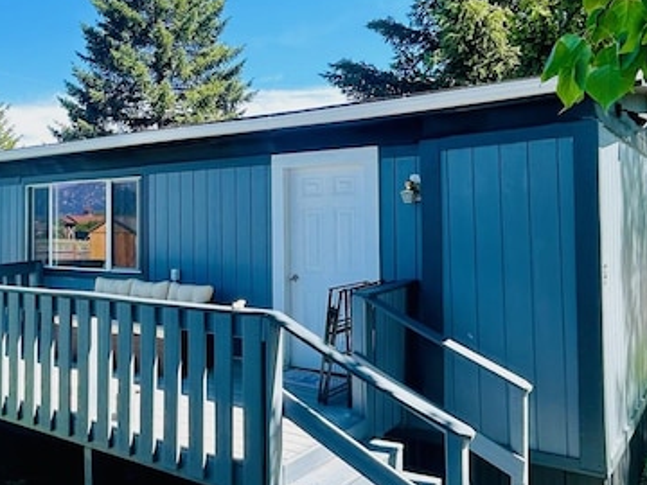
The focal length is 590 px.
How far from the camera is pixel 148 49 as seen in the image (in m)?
20.6

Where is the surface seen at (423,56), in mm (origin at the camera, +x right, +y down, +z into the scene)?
(2342, -4512, 14523)

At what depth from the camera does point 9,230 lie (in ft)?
24.7

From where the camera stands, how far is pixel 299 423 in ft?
10.3

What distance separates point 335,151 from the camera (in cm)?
516

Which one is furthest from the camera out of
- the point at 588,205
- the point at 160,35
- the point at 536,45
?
the point at 160,35

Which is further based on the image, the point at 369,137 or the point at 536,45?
the point at 536,45

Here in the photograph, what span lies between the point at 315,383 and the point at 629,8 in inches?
163

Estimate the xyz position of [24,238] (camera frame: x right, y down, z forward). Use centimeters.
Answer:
(-396, -6, 737)

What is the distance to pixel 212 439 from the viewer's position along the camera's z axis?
3.59 metres

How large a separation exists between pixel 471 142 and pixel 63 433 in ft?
11.3

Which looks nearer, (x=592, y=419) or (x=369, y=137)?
(x=592, y=419)

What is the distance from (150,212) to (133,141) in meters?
0.85

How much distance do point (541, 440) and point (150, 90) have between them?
61.4 feet

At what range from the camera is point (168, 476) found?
466 centimetres

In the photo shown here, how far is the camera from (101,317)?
12.2 ft

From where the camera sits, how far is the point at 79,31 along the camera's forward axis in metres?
20.3

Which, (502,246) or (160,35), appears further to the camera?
(160,35)

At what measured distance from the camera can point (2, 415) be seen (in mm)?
4267

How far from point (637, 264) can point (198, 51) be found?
19.0 m

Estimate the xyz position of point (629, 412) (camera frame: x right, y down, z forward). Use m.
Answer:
(2.22, 1.23, 4.83)

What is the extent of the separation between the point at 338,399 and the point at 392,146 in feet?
6.66

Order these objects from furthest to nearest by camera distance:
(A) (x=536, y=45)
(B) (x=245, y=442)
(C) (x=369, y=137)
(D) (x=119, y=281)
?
(A) (x=536, y=45) → (D) (x=119, y=281) → (C) (x=369, y=137) → (B) (x=245, y=442)
